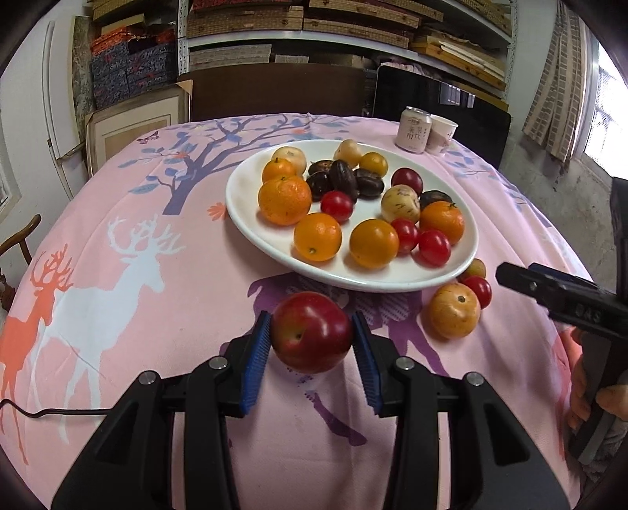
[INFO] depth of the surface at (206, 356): 13.7 centimetres
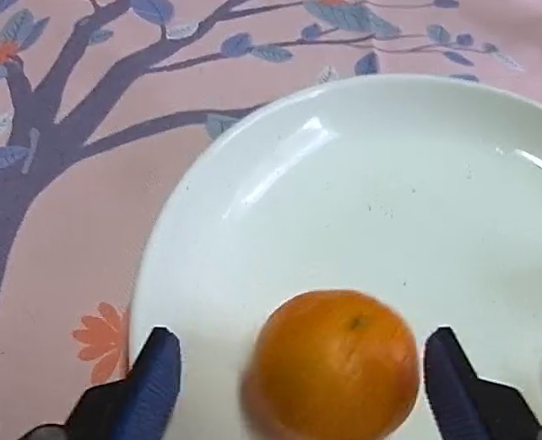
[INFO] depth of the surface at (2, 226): 19.7 centimetres
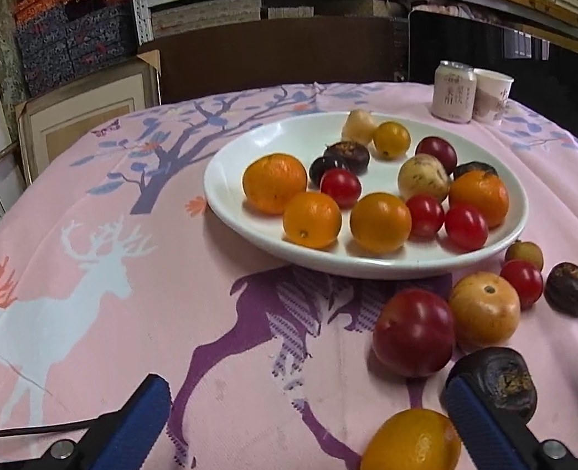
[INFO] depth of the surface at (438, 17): 91.3 centimetres
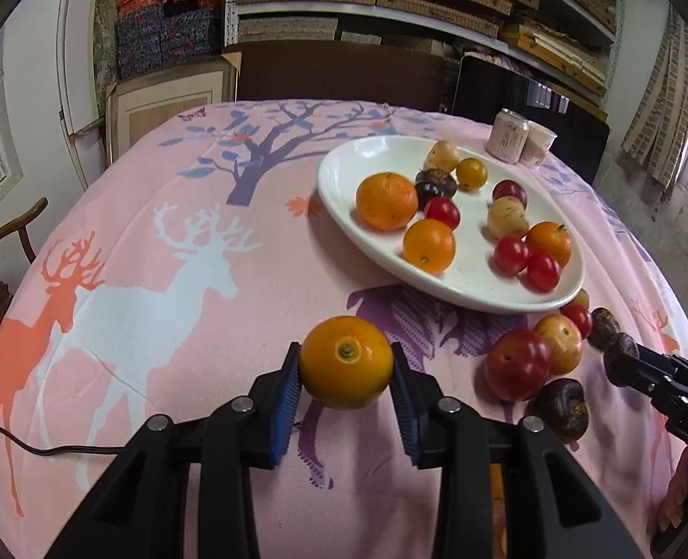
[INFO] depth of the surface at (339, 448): 12.1 centimetres
